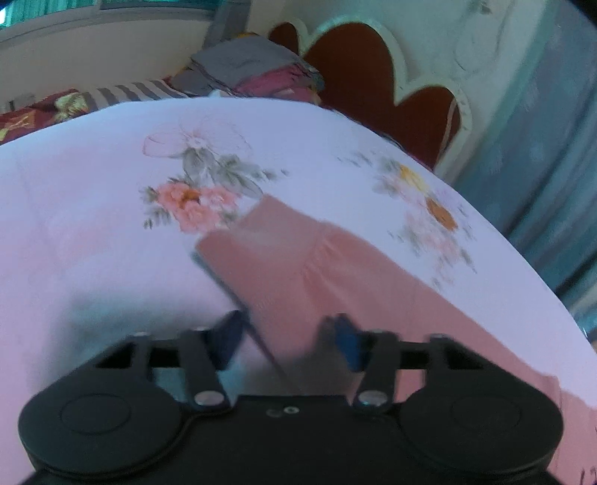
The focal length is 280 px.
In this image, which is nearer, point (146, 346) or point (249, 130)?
point (146, 346)

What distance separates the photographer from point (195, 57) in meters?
1.171

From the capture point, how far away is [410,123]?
3.791 ft

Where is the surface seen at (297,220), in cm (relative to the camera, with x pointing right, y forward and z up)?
(0.4, 21.5, 2.6)

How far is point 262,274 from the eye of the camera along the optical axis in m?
0.163

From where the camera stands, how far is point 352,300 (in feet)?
0.573

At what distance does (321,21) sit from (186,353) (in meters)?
1.796

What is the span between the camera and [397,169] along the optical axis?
40.3cm

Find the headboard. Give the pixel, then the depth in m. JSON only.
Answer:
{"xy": [355, 74], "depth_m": 1.215}

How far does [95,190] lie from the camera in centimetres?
16.6

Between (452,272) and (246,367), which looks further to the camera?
(452,272)

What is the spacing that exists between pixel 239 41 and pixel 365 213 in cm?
149.1

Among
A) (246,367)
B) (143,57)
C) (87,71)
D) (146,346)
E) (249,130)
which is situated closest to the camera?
(146,346)

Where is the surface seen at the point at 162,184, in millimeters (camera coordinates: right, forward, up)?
(-102, 196, 54)

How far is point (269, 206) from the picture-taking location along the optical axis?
219 mm

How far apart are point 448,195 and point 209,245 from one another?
1.364 ft

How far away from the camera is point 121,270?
140 mm

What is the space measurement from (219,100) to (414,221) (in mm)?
311
